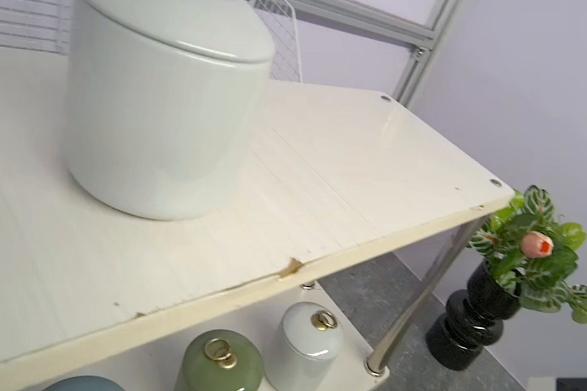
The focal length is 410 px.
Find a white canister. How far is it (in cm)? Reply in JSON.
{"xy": [170, 41], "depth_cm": 13.4}
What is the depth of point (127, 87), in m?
0.14
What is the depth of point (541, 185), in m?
0.75
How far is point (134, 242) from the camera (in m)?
0.17
